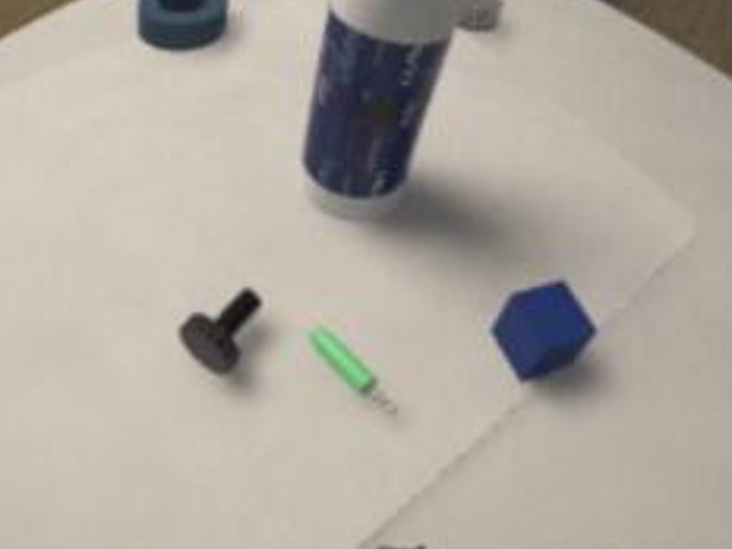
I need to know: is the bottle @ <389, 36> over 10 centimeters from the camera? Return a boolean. true
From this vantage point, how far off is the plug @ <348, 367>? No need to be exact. roughly 23 centimeters
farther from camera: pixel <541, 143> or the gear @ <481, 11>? the gear @ <481, 11>
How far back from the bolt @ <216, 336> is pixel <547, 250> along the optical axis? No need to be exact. roughly 8 centimeters
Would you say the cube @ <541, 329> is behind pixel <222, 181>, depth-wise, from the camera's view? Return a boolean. false
